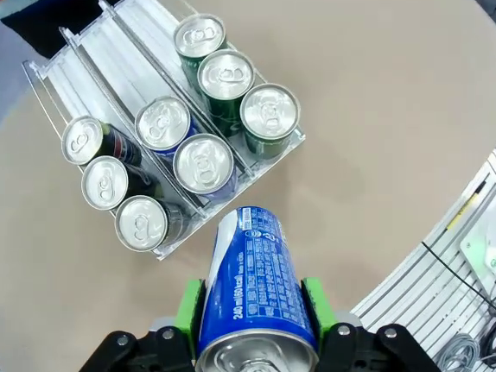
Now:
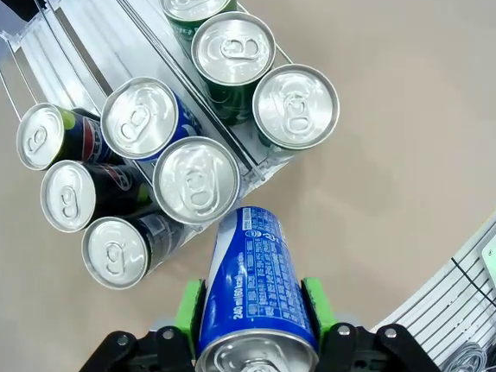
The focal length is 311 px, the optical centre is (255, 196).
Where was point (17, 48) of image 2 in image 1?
[44, 77]
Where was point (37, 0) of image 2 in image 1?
[64, 36]
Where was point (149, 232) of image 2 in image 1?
[168, 209]
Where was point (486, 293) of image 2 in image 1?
[471, 285]
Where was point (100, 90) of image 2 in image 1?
[121, 110]
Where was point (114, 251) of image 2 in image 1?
[141, 221]
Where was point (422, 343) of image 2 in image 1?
[415, 337]
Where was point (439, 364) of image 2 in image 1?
[433, 357]
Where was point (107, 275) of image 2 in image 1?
[134, 241]
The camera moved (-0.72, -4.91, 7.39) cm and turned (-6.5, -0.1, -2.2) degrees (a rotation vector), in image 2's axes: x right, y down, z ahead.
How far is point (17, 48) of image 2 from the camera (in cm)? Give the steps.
Same point in image 1: (44, 77)
Lens distortion: too large to triangulate
Estimated depth ≈ 30.3 cm
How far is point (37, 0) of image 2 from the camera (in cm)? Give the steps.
Same point in image 1: (64, 36)
Lens distortion: too large to triangulate
Estimated depth ≈ 28.0 cm
